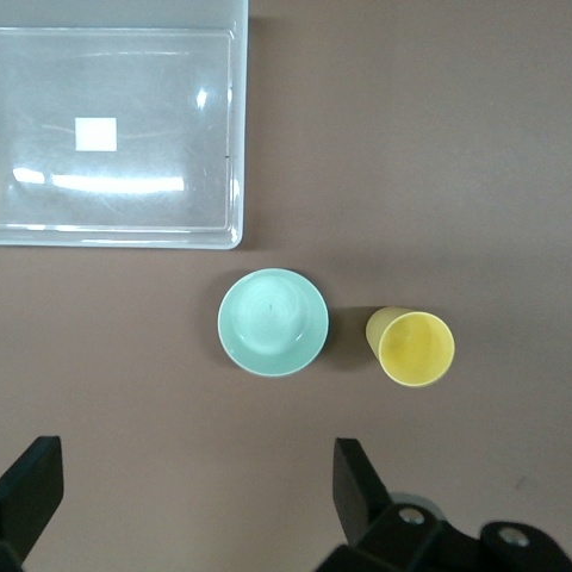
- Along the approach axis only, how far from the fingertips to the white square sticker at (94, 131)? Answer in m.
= 0.369
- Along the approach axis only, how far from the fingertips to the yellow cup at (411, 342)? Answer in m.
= 0.357
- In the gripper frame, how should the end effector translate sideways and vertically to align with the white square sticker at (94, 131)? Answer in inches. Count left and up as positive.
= (5.4, 8.2)
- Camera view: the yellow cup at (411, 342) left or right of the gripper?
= right
